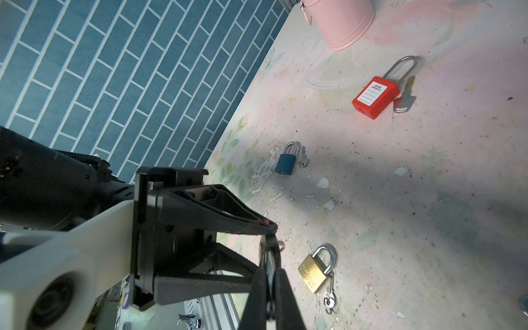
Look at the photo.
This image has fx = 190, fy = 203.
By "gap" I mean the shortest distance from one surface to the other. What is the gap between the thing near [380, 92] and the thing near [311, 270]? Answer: about 17 centimetres
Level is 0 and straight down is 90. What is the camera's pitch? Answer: about 35 deg
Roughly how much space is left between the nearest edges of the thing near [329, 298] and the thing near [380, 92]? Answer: about 20 centimetres
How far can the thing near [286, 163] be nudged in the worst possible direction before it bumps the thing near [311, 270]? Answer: about 13 centimetres
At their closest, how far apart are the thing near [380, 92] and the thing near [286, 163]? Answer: about 11 centimetres
